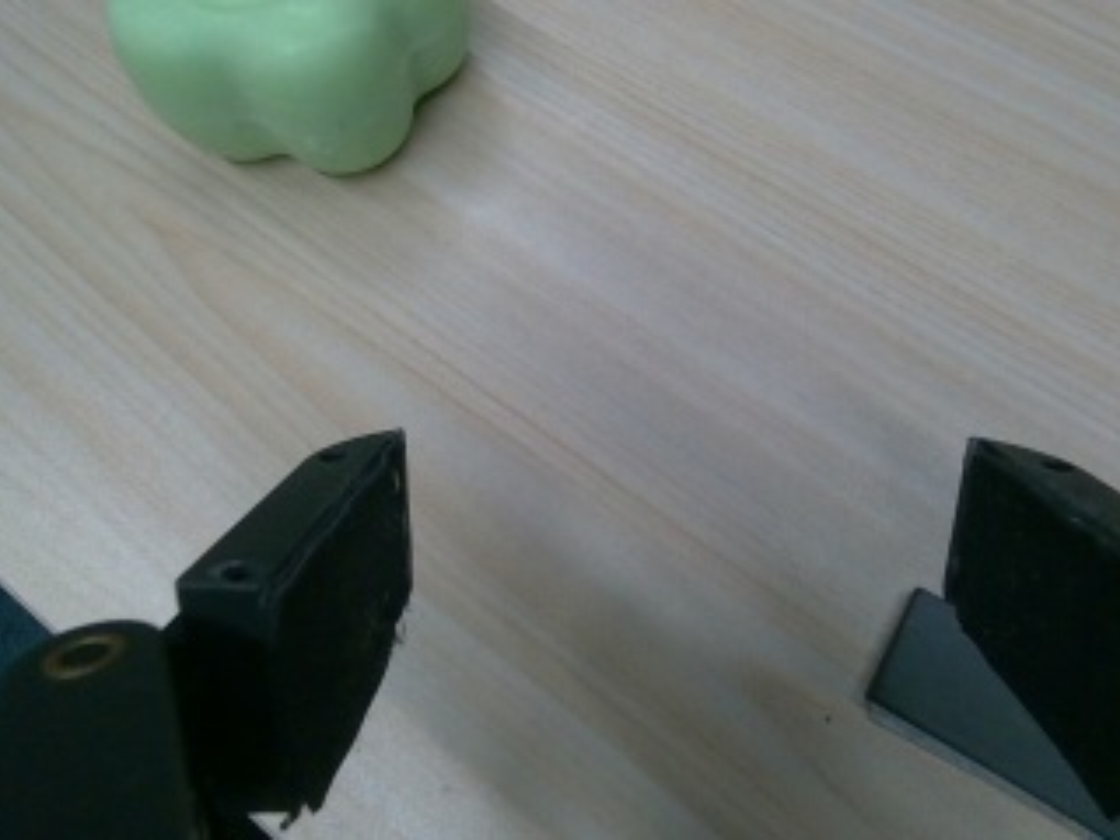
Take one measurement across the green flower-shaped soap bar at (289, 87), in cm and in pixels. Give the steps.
Actual size ≈ 5.4 cm
Edges: (138, 87), (435, 87)
Size in pixels = 435 − 138 = 297 px
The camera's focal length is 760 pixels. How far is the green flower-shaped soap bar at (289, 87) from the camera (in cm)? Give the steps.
Depth = focal length × actual size ÷ size in pixels = 760 × 5.4 ÷ 297 = 13.8 cm
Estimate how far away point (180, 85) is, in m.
0.13
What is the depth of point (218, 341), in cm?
14.9
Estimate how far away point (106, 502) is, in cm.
14.0
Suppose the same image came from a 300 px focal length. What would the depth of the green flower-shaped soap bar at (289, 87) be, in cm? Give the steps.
Depth = focal length × actual size ÷ size in pixels = 300 × 5.4 ÷ 297 = 5.5 cm
